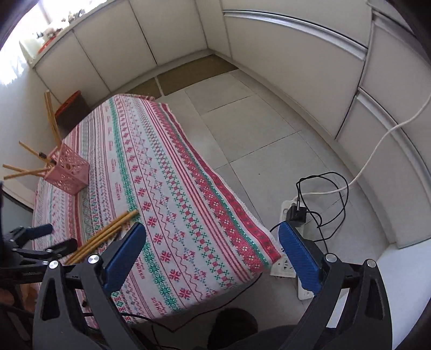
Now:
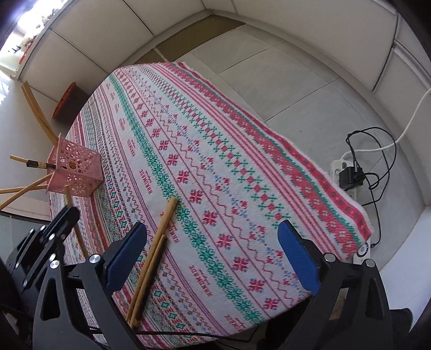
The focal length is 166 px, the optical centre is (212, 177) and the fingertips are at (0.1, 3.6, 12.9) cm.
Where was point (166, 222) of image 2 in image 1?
[124, 220]
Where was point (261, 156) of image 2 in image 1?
[192, 185]
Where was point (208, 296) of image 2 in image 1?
[142, 279]
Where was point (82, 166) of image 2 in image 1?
[75, 169]
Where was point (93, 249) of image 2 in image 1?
[68, 236]
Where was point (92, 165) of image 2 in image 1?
[82, 171]
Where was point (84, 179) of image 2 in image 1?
[73, 180]
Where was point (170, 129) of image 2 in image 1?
[141, 157]
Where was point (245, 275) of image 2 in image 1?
[168, 265]
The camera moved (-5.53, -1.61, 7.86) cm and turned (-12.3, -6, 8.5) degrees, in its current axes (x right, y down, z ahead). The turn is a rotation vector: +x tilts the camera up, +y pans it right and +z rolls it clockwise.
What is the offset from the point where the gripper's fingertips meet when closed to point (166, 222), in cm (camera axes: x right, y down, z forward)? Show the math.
In image 1: (124, 220)
Lens distortion: too large to triangulate
Estimated depth ≈ 18.1 cm
Right of the camera ≈ -5.4 cm
Down from the camera ≈ 5.1 cm
From the fingertips = (right, down, depth) - fingertips = (-5.4, 5.1, 18.1) - (0.1, 3.6, 12.9) = (-5.5, 1.5, 5.2) cm
If I closed now, would that point be between the fingertips? no
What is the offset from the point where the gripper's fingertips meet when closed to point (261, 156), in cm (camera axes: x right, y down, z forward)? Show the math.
In image 1: (192, 185)
Lens distortion: small
With the camera's turn undone = (192, 185) rotated by (12.3, 6, -8.5) degrees = (208, 151)
Shift in x = 208 - 261 = -53 px
Pixels from centre = 208 - 212 = -4 px
Depth = (focal length * move right - pixels from centre * move ahead) / shift = (166 * (-5.53) - (-4) * 7.86) / (-53) = (-917.98 - (-31.44)) / (-53) = -886.54 / (-53) = 16.7 cm
Right of the camera ≈ 5.1 cm
Down from the camera ≈ -2.2 cm
From the fingertips = (right, down, depth) - fingertips = (5.1, -2.2, 16.7) - (0.1, 3.6, 12.9) = (5.0, -5.8, 3.8) cm
If I closed now, would that point be between the fingertips? no
